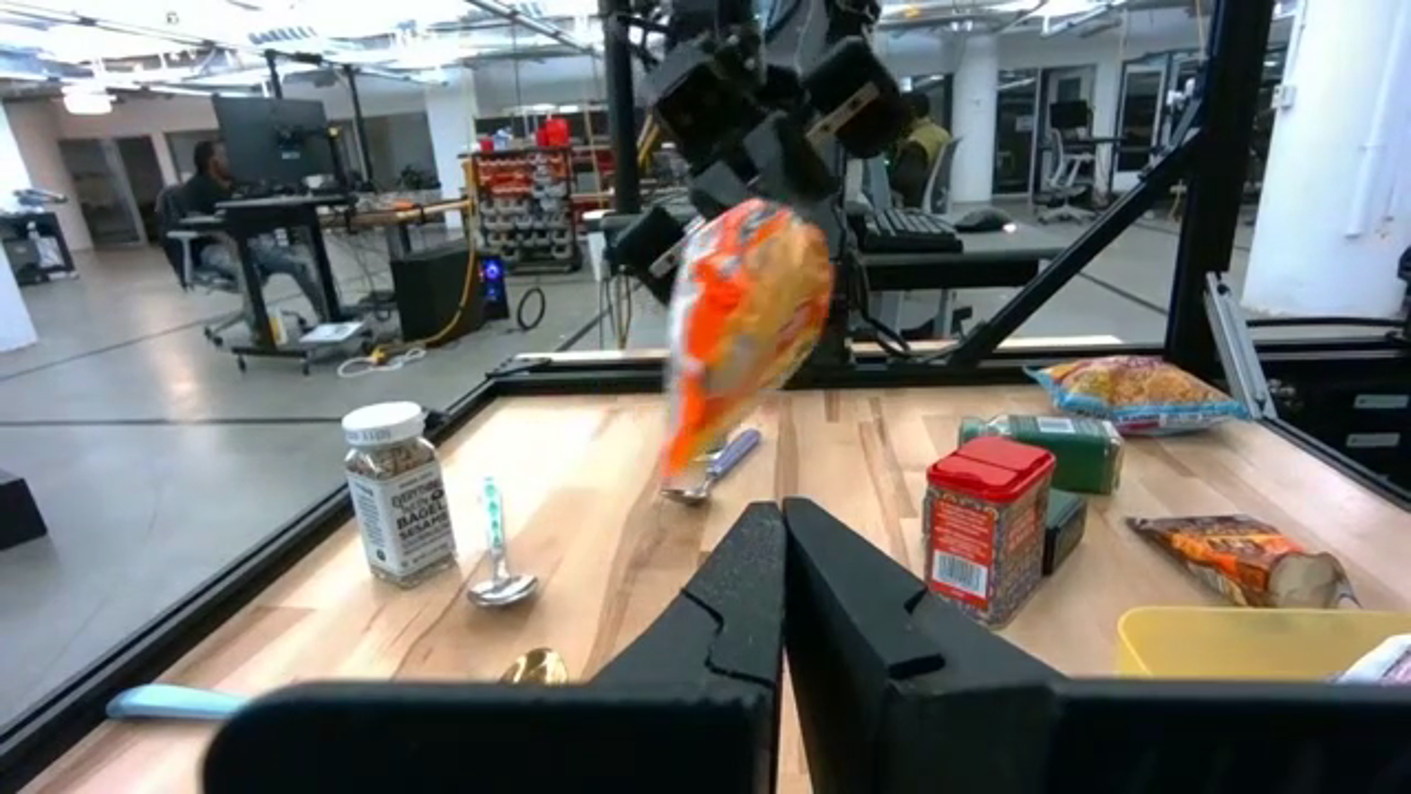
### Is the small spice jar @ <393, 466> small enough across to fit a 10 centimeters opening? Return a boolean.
true

